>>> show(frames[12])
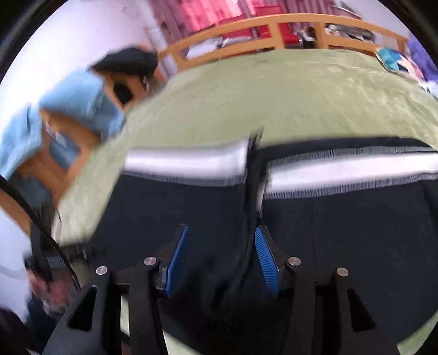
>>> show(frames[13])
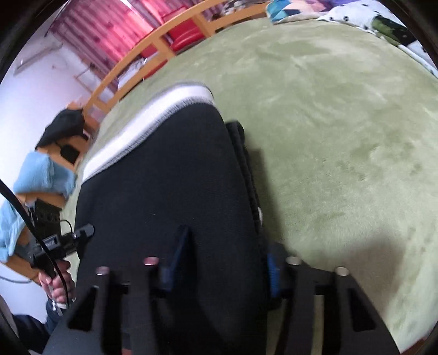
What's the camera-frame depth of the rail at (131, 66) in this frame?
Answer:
About 1452 millimetres.
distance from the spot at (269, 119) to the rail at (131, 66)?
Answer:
About 2223 millimetres.
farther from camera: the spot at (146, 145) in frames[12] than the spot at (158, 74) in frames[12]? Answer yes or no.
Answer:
No.
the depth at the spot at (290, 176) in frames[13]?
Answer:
About 135 millimetres.
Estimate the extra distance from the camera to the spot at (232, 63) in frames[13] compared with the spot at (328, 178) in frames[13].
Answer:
About 215 millimetres.
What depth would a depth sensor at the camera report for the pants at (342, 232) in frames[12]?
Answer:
About 131 millimetres.
